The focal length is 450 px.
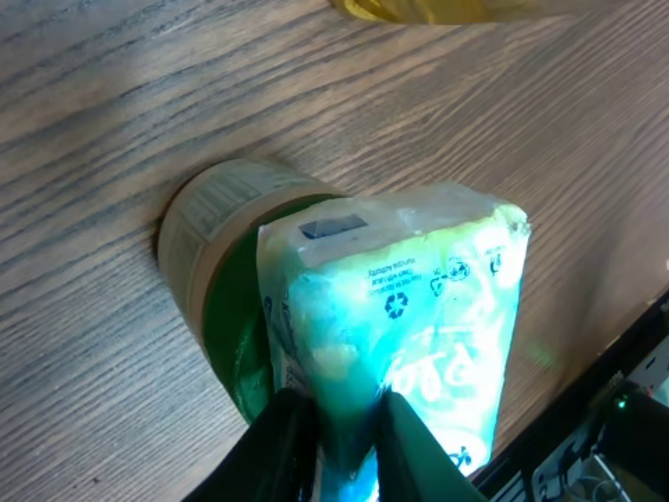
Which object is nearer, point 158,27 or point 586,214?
point 158,27

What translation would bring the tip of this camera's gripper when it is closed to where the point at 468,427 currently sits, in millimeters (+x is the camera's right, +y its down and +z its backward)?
(30, 6, -6)

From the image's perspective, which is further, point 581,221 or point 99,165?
point 581,221

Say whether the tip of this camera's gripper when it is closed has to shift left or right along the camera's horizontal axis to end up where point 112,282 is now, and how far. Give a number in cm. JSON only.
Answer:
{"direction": "left", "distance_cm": 8.0}

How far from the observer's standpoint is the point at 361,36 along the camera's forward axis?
179 millimetres

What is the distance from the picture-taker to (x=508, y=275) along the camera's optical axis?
0.094 m

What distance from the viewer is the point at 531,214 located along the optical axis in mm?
276

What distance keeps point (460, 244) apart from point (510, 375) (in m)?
0.281

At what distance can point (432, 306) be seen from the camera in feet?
0.282

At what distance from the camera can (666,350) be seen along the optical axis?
16.18 inches

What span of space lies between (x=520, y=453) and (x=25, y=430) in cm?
33.9

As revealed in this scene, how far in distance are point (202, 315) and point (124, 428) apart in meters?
0.102

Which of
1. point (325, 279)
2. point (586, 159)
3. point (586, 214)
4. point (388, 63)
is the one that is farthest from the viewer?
point (586, 214)

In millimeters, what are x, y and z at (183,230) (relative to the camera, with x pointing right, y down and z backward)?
(-46, -6, -139)

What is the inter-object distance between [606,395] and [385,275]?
380 millimetres

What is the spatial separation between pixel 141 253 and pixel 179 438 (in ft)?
0.296

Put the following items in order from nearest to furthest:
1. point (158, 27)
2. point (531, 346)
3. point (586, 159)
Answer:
1. point (158, 27)
2. point (586, 159)
3. point (531, 346)

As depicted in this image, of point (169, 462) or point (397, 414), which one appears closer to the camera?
point (397, 414)

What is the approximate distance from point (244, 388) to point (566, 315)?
0.312 m

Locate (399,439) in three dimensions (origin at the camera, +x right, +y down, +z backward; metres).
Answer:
(0.010, 0.030, -0.071)

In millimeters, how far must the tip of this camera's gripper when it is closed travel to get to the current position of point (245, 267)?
39

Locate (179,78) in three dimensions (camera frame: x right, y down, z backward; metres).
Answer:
(-0.051, -0.057, -0.150)

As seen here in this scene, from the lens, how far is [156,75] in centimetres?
14.7

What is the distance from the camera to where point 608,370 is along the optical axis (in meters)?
0.388

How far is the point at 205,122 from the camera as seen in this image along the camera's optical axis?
0.160m

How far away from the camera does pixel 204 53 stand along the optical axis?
152mm

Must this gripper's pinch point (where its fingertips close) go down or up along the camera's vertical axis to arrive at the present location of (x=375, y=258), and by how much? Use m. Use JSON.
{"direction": "up", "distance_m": 0.033}
